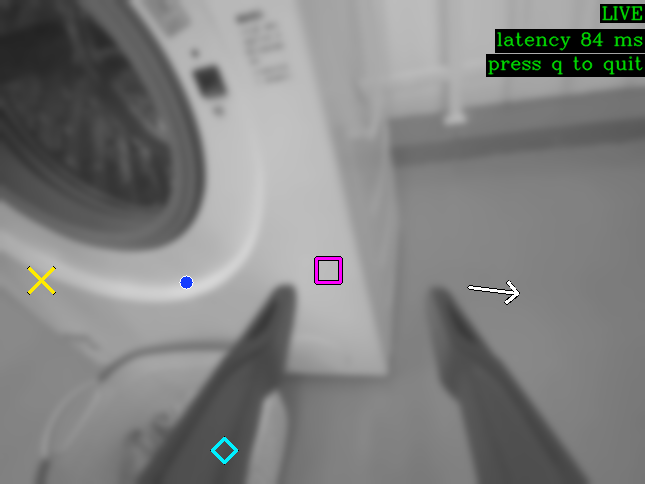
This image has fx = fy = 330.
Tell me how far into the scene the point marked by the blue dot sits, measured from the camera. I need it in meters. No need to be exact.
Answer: 0.46 metres.
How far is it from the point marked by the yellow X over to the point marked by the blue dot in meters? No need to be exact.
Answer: 0.23 metres.
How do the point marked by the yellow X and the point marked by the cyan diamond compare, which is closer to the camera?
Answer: The point marked by the cyan diamond.
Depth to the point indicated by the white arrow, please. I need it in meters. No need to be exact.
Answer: 0.57 metres.
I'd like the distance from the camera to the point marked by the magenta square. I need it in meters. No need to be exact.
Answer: 0.38 metres.
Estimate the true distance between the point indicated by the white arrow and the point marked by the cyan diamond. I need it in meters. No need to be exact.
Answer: 0.63 metres.
